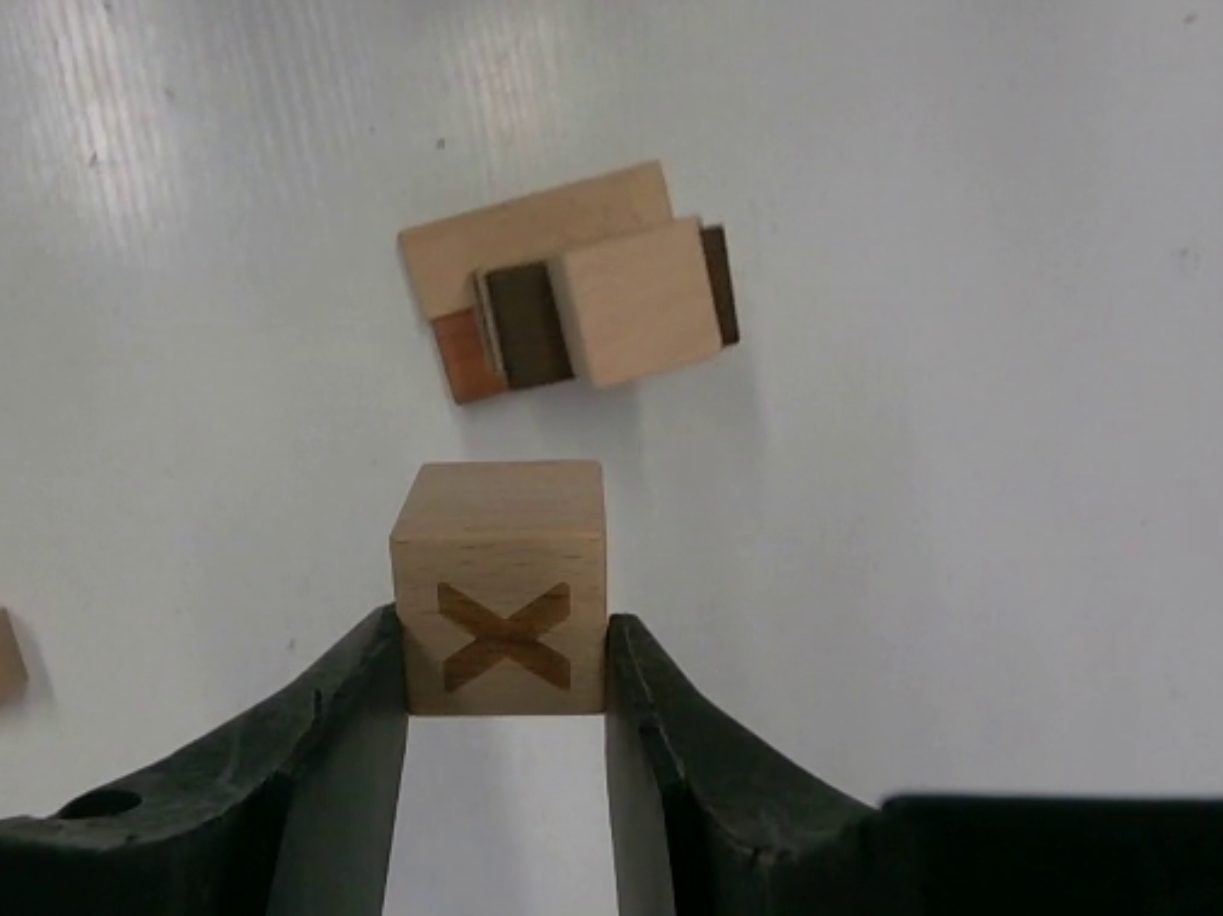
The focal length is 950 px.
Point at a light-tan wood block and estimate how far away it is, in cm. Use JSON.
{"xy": [499, 540], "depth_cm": 13.0}
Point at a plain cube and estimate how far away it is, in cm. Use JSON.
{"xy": [632, 293], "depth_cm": 20.4}
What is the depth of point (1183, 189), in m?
0.35
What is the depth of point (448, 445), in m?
0.34
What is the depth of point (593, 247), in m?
0.20
